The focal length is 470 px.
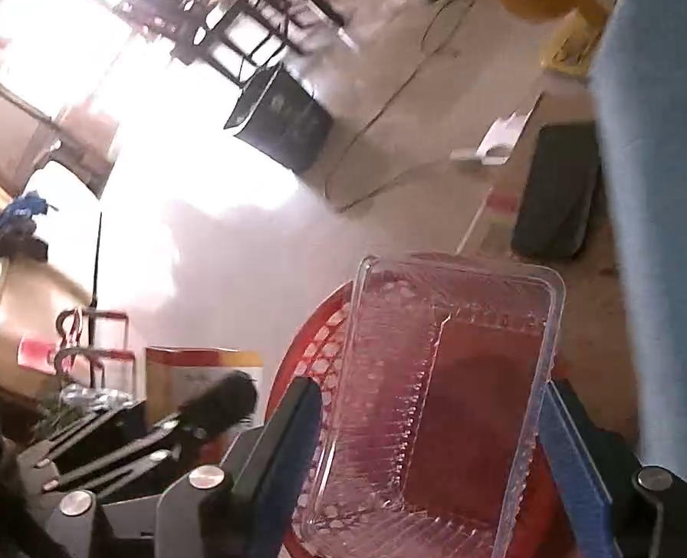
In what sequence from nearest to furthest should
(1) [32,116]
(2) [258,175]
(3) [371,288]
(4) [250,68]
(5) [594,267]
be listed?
(3) [371,288]
(5) [594,267]
(2) [258,175]
(4) [250,68]
(1) [32,116]

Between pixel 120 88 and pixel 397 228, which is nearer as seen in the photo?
pixel 397 228

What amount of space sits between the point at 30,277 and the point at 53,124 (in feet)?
7.582

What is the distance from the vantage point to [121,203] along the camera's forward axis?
3.608 meters

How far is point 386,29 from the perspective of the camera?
1.658m

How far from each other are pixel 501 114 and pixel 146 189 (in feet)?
9.072

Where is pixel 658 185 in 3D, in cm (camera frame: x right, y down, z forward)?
(13.5, -4.1, 16.8)

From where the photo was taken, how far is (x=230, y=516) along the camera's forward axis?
0.243 ft

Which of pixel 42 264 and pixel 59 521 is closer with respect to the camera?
pixel 59 521

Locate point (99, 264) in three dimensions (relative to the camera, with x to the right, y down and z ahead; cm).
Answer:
(-196.8, -10.1, 341.3)

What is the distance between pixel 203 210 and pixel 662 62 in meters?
2.144

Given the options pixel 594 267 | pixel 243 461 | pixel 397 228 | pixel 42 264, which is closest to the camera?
pixel 243 461

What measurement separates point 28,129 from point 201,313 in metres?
3.804

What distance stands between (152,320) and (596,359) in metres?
2.117

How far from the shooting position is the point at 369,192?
130.3cm

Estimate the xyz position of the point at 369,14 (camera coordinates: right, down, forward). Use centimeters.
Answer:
(7.7, -114.7, 182.0)

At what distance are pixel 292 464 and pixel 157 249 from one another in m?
2.569

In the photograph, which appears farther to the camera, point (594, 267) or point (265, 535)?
point (594, 267)

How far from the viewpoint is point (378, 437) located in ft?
0.523

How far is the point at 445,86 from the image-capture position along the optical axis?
125.1cm

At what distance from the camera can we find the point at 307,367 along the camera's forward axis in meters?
0.370

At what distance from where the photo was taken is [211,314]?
5.617 ft

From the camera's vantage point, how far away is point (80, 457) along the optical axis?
17.3cm
